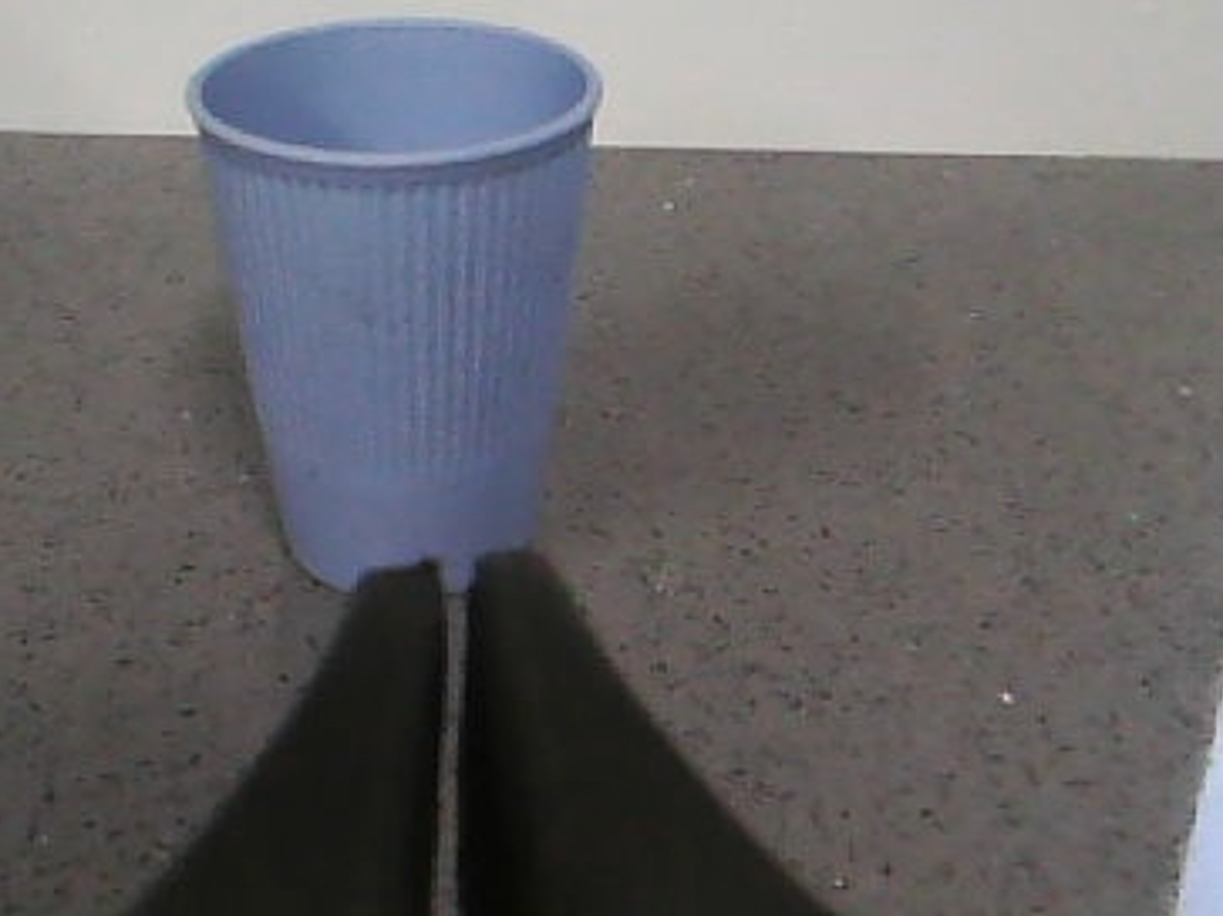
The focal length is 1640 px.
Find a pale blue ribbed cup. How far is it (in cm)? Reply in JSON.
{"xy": [395, 166], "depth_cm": 29.1}
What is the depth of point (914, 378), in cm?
43.5
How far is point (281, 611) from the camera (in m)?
0.348
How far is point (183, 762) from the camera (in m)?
0.308
